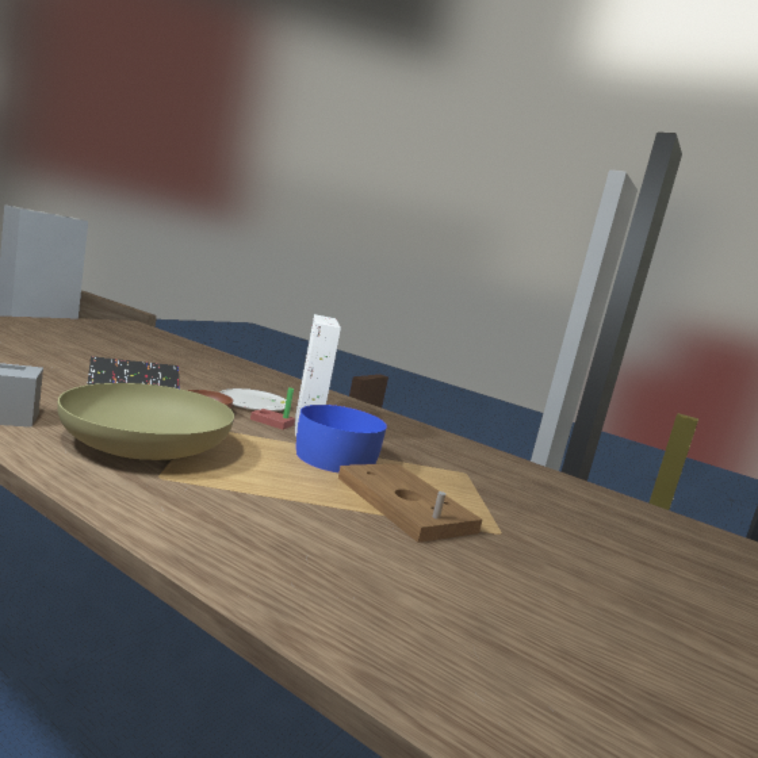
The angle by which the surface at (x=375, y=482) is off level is 2°.
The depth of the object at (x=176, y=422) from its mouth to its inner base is 2.3 inches.
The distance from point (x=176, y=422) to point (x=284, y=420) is 8.0 inches.
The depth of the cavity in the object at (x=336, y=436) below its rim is 2.6 inches.
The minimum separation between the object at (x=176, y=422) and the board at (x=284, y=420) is 5.4 inches.
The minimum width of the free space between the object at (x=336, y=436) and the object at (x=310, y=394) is 0.6 inches.
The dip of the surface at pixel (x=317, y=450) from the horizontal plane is 85°.
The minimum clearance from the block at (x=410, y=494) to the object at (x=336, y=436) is 0.3 inches.
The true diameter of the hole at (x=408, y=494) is 1.5 inches.
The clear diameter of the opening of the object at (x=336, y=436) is 5.6 inches.
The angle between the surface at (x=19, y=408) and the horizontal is 90°.
